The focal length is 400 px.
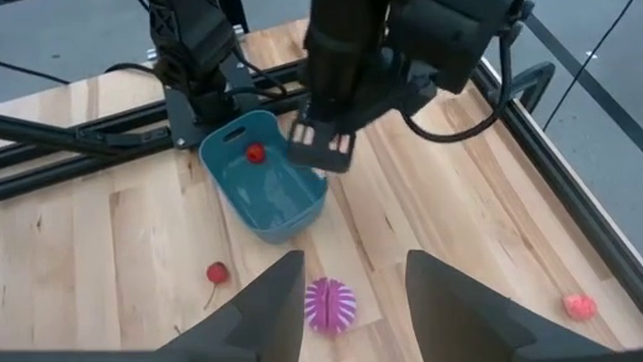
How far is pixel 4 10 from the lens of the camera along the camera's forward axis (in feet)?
7.03

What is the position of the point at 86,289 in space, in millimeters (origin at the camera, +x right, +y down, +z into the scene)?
(-272, 126, 454)

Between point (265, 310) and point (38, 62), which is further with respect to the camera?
point (38, 62)

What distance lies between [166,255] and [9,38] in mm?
2231

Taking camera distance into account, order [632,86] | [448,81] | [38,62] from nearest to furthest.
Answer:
[448,81] < [632,86] < [38,62]

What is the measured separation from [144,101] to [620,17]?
80.06 inches

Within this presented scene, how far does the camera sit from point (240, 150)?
52.2 centimetres

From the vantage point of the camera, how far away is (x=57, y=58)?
1916 mm

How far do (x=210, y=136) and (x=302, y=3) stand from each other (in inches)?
69.84

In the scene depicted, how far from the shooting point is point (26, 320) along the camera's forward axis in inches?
17.30

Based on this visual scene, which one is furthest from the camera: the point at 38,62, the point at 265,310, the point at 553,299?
the point at 38,62

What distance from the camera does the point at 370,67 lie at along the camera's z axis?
32.3 centimetres

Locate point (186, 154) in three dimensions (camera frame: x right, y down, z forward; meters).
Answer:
(-0.185, -0.036, 0.547)

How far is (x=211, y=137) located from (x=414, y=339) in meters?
0.32

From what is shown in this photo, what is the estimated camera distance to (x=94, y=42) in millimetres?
1958

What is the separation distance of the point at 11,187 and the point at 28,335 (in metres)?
0.20

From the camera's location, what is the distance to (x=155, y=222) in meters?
0.49

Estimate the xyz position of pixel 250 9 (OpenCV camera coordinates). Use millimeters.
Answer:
(-358, -870, 2043)

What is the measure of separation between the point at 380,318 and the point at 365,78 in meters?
0.25

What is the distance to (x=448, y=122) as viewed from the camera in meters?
0.55

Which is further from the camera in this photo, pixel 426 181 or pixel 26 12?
pixel 26 12

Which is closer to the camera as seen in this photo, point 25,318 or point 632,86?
point 25,318

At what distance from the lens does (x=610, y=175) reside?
1.44 meters
